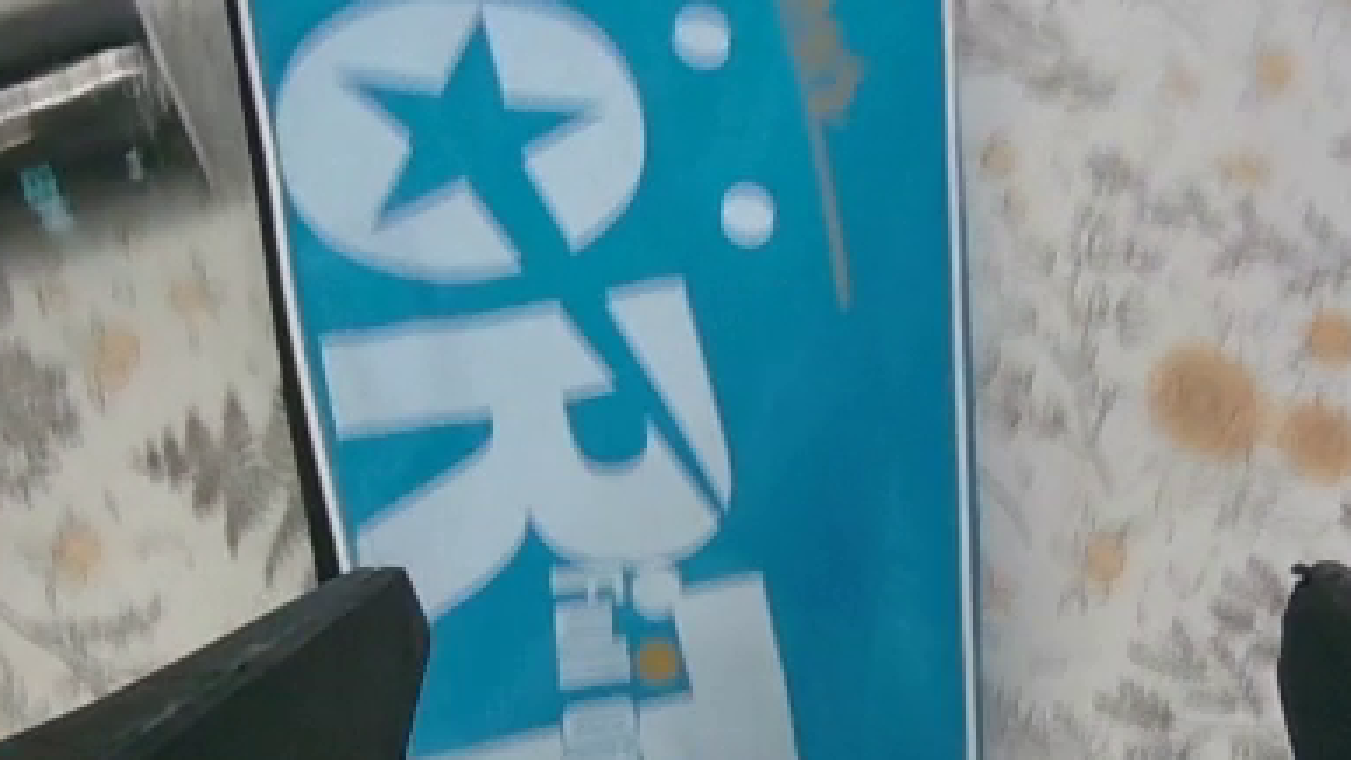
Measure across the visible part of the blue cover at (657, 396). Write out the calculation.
Physical size ≈ 18.6 cm
Edge pixels: (308, 421), (965, 375)
Apparent size = √((965 − 308)² + (421 − 375)²) = 659 px
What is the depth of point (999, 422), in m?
0.478
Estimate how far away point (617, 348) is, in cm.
42.3
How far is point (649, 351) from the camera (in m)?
0.424
